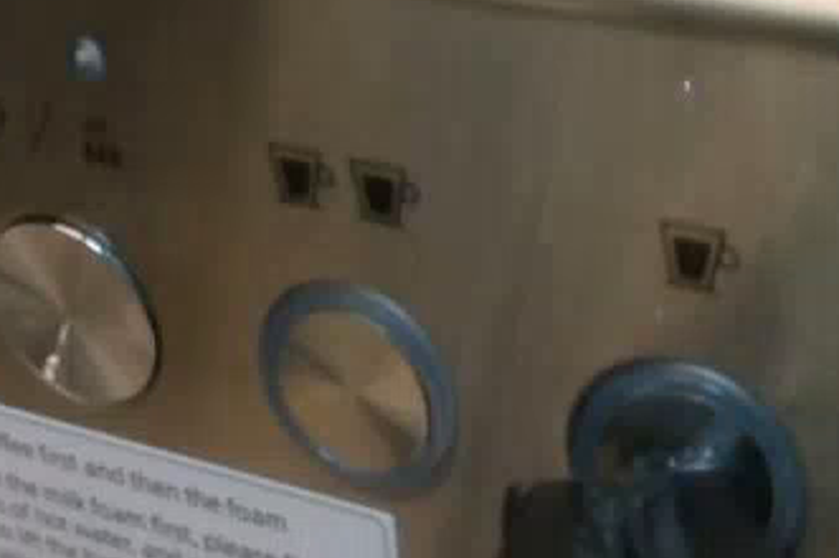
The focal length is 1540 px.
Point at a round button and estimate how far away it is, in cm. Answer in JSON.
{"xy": [67, 303], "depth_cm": 14.3}
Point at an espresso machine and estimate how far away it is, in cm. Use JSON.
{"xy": [589, 204], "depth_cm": 11.7}
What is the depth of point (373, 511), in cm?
14.0
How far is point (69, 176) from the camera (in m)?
0.136
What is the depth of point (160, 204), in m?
0.133
